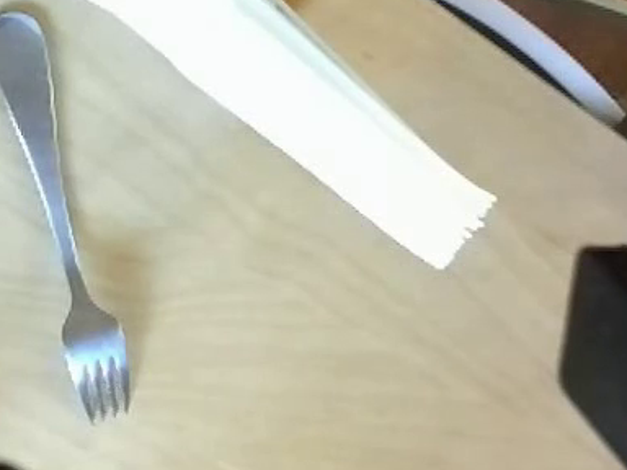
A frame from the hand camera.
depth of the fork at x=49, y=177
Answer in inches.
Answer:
roughly 19.8 inches
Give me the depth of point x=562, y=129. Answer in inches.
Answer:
roughly 23.8 inches
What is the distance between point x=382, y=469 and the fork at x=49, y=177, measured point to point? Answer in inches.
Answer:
roughly 10.3 inches
